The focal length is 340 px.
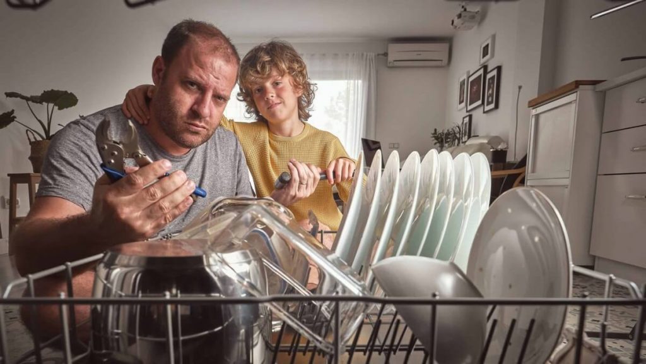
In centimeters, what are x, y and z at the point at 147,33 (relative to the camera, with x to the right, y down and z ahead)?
(-202, -170, 391)

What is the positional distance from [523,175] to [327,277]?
93.6 inches

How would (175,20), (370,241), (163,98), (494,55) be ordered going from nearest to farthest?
(370,241) → (163,98) → (494,55) → (175,20)

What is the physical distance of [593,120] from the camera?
5.28 feet

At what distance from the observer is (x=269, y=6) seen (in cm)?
345

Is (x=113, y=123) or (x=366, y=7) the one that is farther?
(x=366, y=7)

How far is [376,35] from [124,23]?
2951 millimetres

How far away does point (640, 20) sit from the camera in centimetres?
174

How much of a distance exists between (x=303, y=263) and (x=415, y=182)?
0.17m

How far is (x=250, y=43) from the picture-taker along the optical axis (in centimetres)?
471

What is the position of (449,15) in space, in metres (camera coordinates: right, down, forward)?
(1.42, -1.86, 3.82)

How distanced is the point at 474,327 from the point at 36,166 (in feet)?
9.49

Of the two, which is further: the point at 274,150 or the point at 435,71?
the point at 435,71

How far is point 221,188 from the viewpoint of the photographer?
0.90m

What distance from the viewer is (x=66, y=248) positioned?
42 cm

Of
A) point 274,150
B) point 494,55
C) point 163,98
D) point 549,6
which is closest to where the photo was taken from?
point 163,98

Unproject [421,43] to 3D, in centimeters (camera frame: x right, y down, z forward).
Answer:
(133, -186, 459)

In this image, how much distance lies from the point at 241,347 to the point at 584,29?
2873 mm

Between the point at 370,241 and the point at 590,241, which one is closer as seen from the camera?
the point at 370,241

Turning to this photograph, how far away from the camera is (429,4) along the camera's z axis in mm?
3453

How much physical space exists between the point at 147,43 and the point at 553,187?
13.8ft

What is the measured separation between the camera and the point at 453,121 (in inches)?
181

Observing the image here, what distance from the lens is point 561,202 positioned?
1733 mm
